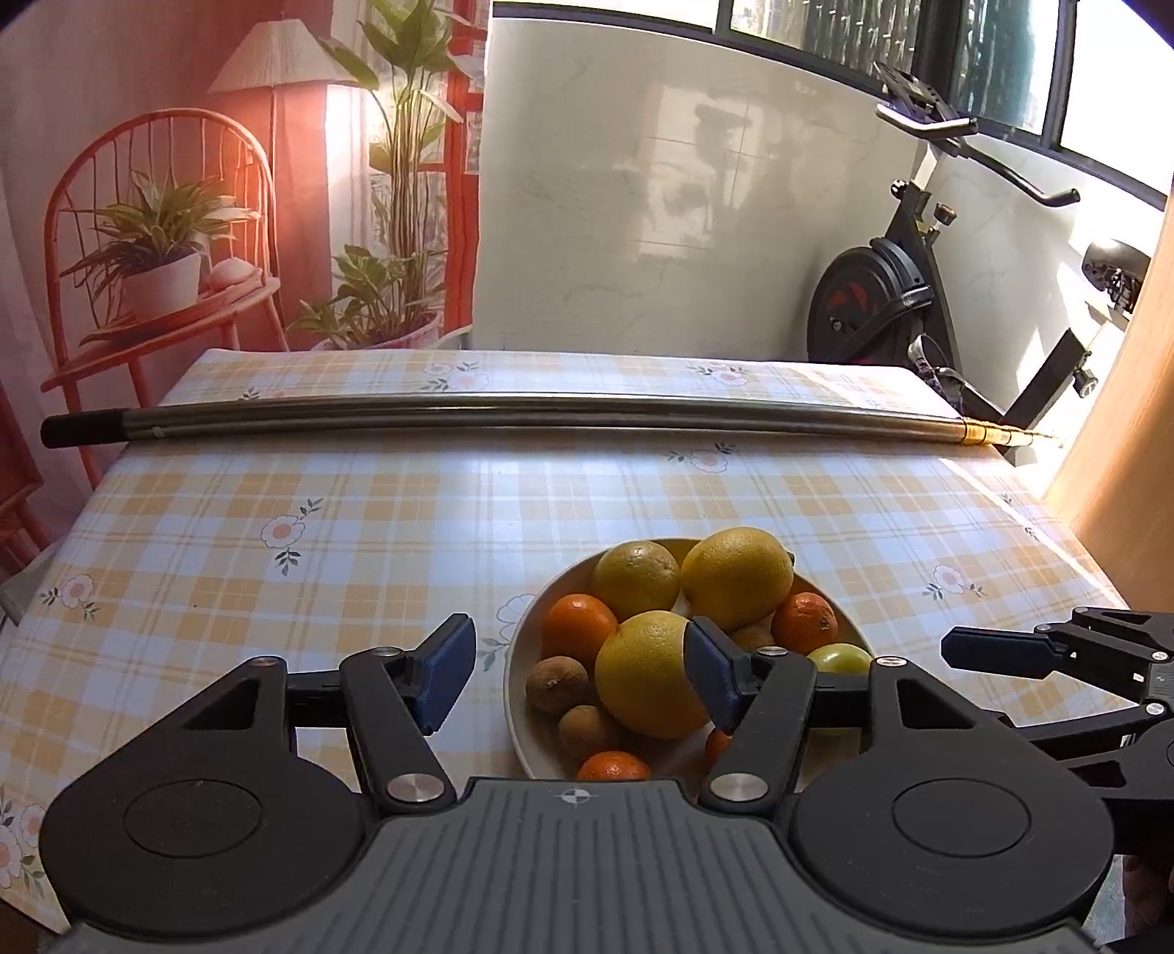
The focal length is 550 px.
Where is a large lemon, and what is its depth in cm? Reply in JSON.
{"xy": [642, 684], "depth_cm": 21.6}
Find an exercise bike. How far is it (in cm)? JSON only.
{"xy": [878, 303], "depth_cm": 115.8}
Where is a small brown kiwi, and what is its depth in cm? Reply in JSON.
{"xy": [556, 684], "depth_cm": 23.7}
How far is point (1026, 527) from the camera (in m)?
0.41
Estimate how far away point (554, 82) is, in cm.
108.1
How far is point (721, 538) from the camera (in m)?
0.28
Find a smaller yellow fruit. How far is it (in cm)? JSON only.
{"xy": [837, 657], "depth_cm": 23.5}
